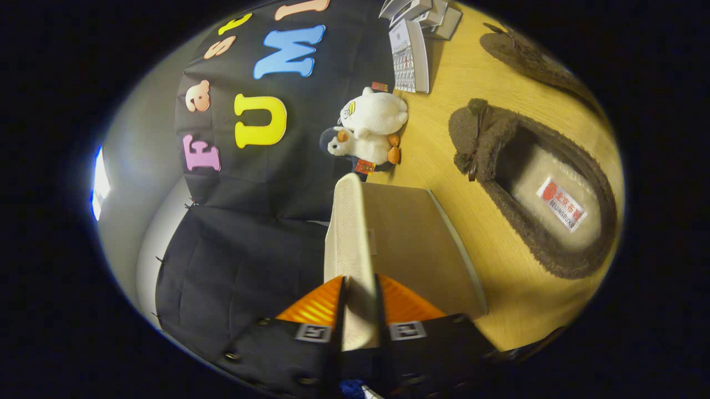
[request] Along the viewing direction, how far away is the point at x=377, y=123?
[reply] 42.5 cm
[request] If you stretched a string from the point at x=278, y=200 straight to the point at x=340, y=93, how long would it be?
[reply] 77.0 cm
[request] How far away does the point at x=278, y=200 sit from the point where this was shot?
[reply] 103.2 cm
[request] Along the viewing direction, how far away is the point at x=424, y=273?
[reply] 17.7 cm
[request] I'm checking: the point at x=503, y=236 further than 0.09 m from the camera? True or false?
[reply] true
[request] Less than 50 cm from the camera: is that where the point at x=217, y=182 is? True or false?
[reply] false
